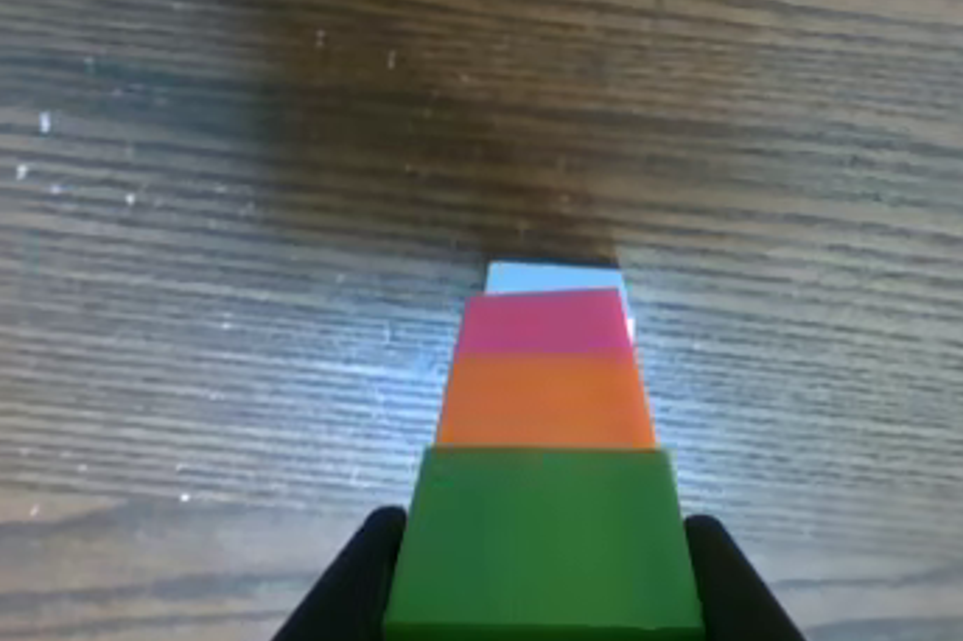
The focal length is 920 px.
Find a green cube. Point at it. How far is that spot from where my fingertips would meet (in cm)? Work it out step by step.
Where the fingertips would meet: at (541, 565), depth ≈ 9.9 cm
Green cube: at (547, 625), depth ≈ 7.6 cm
Ahead = object depth - fingertip depth = 7.6 - 9.9 = -2.3 cm
Right of the fingertips ≈ 0.0 cm
Down from the fingertips ≈ -0.2 cm
Total distance = sqrt(ahead^2 + right^2 + down^2) = sqrt((-2.3)^2 + 0.0^2 + (-0.2)^2) = 2.3 cm
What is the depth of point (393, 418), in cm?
18.9
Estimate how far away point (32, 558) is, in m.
0.20
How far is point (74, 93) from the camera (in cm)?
16.8
